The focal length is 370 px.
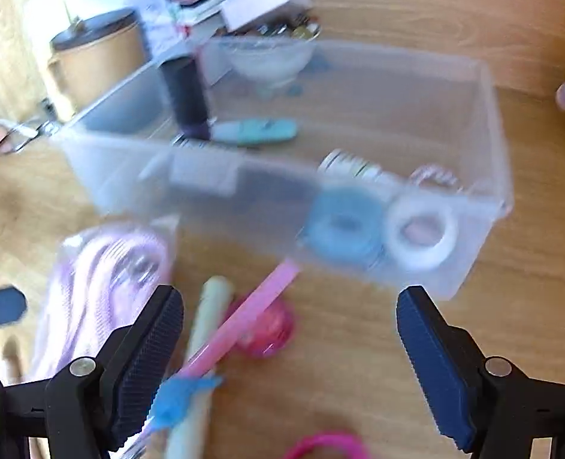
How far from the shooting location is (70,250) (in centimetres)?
20.2

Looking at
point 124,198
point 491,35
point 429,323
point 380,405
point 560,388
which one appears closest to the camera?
point 560,388

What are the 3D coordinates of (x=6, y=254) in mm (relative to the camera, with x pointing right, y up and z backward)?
(-227, -25, -242)

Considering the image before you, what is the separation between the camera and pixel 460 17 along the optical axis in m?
0.30

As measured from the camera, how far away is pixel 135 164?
19.8cm

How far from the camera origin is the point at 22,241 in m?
0.25

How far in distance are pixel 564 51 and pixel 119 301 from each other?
45.4cm

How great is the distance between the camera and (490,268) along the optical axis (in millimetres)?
194

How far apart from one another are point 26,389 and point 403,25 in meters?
0.42

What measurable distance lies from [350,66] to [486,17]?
180 mm

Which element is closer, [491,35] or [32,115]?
[491,35]

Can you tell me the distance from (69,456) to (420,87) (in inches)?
11.57

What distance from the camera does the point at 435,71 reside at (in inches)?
9.45

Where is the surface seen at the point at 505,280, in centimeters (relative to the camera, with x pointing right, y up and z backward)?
(12.9, -3.2, -18.6)

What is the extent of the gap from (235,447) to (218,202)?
4.95 inches

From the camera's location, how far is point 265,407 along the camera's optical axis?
0.521ft

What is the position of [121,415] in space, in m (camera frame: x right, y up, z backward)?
(-0.034, -0.040, -0.065)

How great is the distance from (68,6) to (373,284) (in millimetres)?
388

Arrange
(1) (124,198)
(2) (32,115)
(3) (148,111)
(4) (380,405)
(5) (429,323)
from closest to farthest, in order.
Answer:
1. (5) (429,323)
2. (4) (380,405)
3. (1) (124,198)
4. (3) (148,111)
5. (2) (32,115)

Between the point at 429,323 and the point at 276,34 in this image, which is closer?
the point at 429,323

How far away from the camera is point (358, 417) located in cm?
15.0

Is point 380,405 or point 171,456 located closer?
point 171,456

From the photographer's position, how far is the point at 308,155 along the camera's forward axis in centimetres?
28.1
